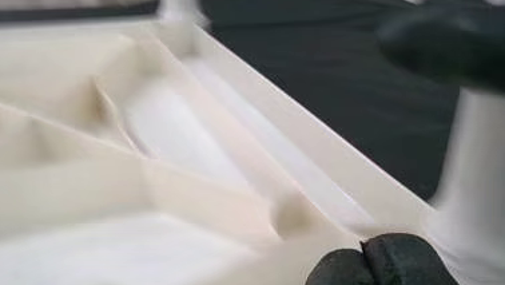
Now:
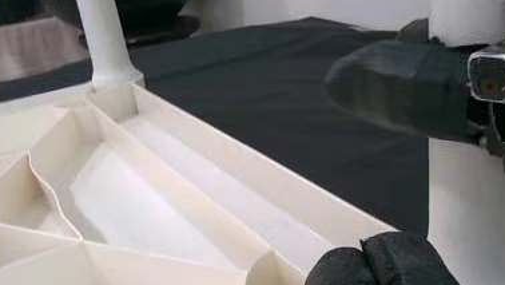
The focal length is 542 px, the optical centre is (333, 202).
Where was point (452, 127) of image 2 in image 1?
moved
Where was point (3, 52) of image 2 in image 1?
out of view
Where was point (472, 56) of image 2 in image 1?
moved
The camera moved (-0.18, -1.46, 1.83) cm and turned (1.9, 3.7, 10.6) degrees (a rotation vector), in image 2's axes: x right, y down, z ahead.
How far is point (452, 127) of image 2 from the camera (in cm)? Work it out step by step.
Same point in image 1: it moved, so can't triangulate
Estimated depth ≈ 15.5 cm
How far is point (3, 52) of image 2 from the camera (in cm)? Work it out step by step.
Same point in image 1: out of view, so can't triangulate
Estimated depth ≈ 114.4 cm
